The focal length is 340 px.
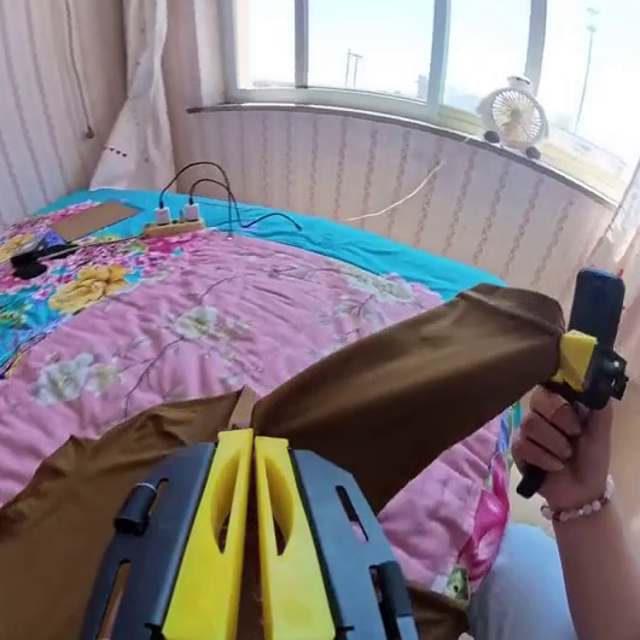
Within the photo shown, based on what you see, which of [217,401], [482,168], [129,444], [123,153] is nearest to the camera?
[129,444]

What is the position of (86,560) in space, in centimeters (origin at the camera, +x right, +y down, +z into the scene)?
(-25.6, 24.8, 24.4)

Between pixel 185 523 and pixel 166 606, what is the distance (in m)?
0.02

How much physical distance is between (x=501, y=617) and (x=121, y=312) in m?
0.79

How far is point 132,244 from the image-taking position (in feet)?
2.89

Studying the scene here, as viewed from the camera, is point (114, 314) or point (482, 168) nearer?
point (114, 314)

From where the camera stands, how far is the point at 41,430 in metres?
0.36

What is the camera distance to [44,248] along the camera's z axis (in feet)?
2.83

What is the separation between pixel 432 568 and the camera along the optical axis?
0.996 feet

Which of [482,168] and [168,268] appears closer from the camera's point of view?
[168,268]

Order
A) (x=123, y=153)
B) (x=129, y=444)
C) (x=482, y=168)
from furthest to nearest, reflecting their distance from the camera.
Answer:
1. (x=123, y=153)
2. (x=482, y=168)
3. (x=129, y=444)

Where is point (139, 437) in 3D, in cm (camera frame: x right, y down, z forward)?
(-23.7, 14.4, 38.4)

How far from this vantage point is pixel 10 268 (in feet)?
2.54

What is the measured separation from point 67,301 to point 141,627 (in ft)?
2.66

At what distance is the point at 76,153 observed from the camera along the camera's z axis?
1.32 meters

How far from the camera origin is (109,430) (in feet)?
1.26

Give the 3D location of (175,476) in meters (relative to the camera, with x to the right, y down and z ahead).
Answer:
(-0.040, 0.042, 0.082)

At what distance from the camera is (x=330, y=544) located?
68 millimetres

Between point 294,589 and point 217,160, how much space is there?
73.57 inches

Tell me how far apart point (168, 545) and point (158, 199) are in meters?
1.33

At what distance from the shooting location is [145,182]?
1532 millimetres
